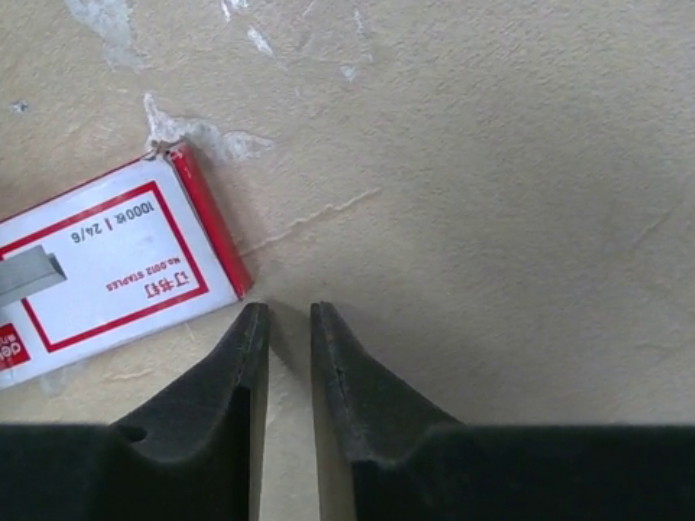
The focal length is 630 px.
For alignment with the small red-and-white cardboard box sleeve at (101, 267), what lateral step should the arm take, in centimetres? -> Left: 4.1 centimetres.
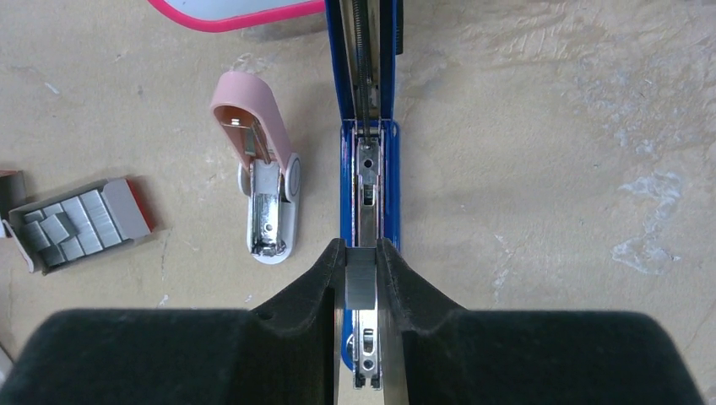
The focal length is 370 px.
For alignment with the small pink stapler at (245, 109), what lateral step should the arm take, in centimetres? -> Left: 4.3 centimetres.
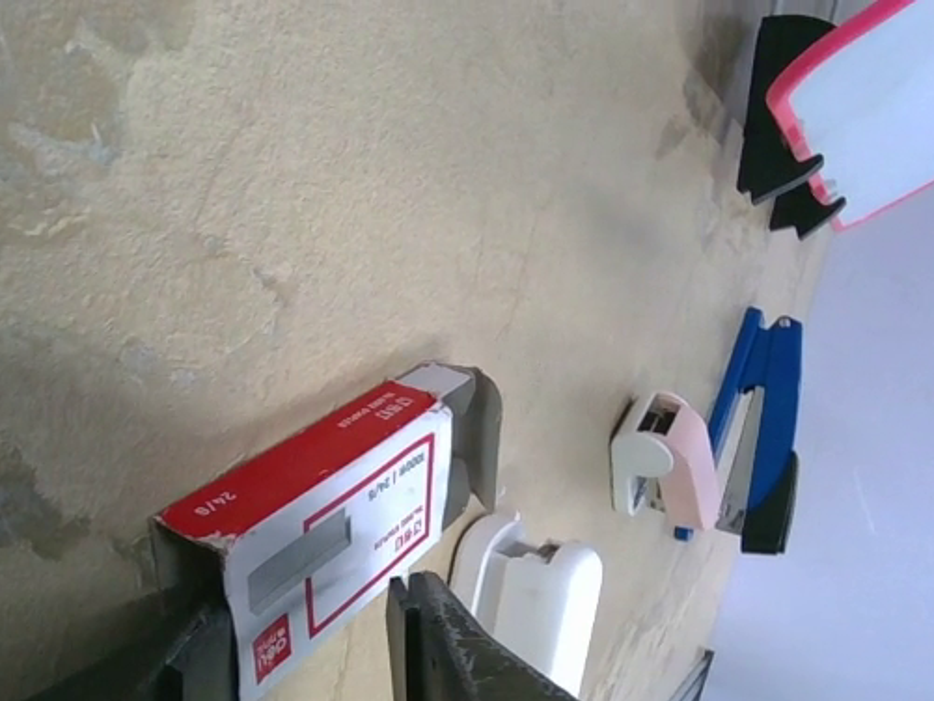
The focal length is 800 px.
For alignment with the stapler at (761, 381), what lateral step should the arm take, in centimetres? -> Right: 25.2 centimetres.
